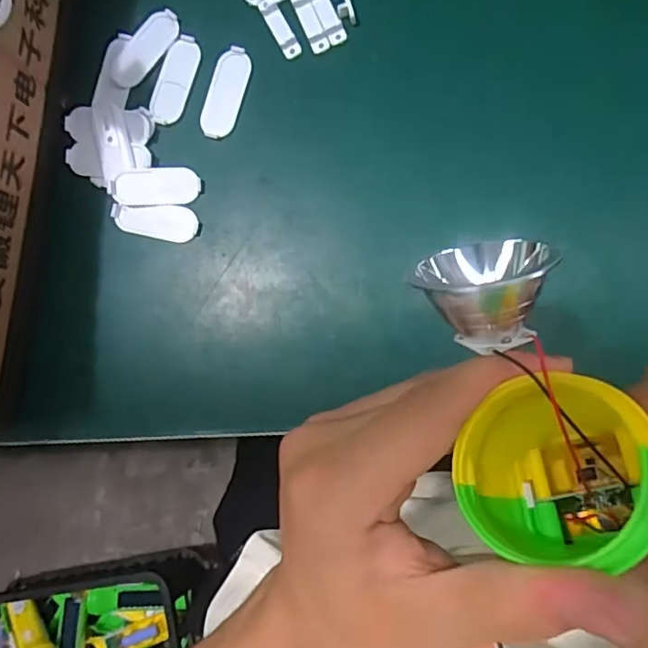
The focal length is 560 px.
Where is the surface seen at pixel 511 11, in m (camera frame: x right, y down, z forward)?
(0.104, -0.173, 0.313)

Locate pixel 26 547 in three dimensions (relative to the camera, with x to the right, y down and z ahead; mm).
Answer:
(-612, 461, 1164)

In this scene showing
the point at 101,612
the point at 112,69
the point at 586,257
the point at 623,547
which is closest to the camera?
the point at 623,547

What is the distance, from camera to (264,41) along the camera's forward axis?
1.027 ft

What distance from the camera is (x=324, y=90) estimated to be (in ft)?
1.024

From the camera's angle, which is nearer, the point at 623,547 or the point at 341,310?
the point at 623,547

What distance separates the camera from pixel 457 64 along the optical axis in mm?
314

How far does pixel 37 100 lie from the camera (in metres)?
0.304

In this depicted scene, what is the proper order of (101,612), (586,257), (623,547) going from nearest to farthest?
(623,547) < (586,257) < (101,612)

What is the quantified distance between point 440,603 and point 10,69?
30.0 cm

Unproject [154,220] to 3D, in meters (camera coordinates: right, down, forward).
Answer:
(-0.096, -0.058, 0.319)

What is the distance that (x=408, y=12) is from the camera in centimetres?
31.5

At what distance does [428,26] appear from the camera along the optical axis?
31.5 cm

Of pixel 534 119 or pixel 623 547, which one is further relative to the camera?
pixel 534 119

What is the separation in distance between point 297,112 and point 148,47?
96mm

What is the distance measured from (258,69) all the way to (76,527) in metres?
1.066

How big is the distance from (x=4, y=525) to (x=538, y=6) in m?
1.290

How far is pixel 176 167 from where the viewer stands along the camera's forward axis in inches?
12.44

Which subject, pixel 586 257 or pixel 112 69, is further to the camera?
pixel 112 69

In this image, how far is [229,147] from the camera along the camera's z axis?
315 millimetres

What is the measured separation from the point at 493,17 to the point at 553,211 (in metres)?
0.114

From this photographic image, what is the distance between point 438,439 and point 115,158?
0.255 meters

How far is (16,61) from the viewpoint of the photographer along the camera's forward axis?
0.282 metres
